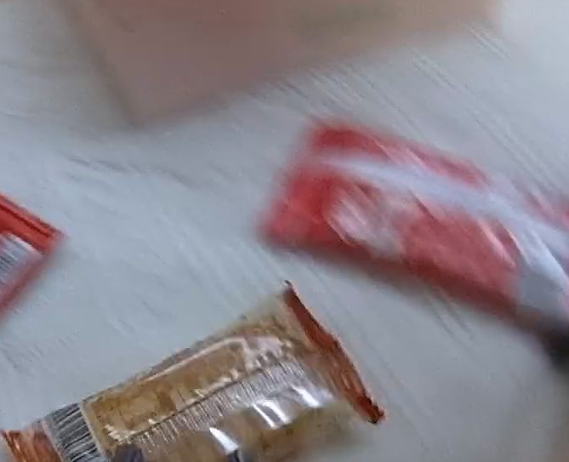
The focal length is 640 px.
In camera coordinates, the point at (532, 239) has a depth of 9.3in.
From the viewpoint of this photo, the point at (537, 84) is 11.5in away.
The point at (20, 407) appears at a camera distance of 7.4in.
